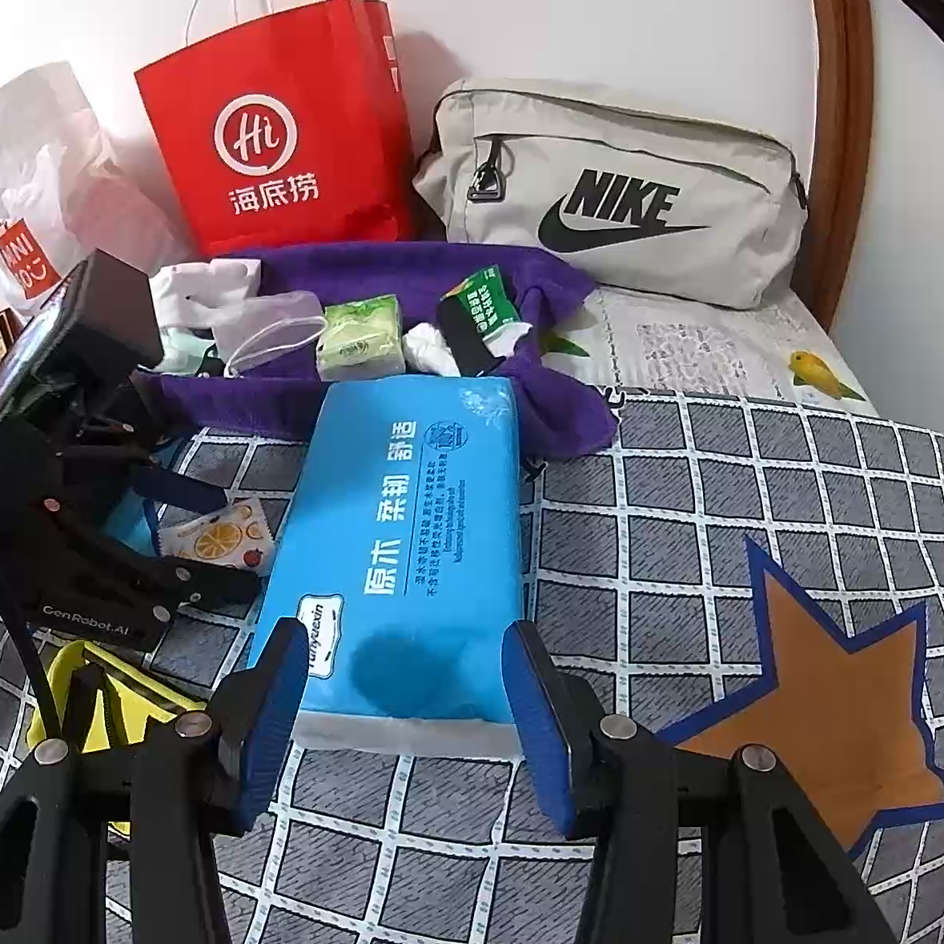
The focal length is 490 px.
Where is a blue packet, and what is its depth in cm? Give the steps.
Location: (397, 562)
Opposite edges: (276, 560), (520, 567)
Apparent span = √((520 − 276)² + (567 − 560)²) = 244 px
Physical span ≈ 8.3 cm
Depth = focal length × physical span / apparent span = 490 × 8.3 / 244 = 16.7 cm
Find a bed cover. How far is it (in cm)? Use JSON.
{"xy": [388, 877], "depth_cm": 14.3}
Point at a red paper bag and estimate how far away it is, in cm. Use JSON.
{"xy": [282, 128], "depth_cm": 33.5}
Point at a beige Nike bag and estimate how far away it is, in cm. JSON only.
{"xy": [651, 201], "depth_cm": 30.0}
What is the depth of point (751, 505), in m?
0.211
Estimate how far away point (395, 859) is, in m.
0.147
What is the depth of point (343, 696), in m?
0.135
